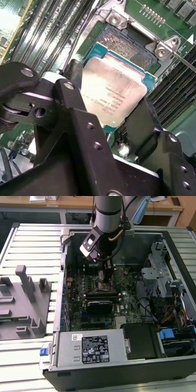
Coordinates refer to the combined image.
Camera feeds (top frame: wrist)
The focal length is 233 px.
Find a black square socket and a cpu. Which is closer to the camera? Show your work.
Black square socket: at (130, 46), depth ≈ 18.7 cm
Cpu: at (112, 98), depth ≈ 14.8 cm
Compare the depths: 14.8 < 18.7
Closer: cpu
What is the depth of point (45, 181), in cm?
6.5
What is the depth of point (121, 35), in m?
0.184
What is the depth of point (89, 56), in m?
0.137
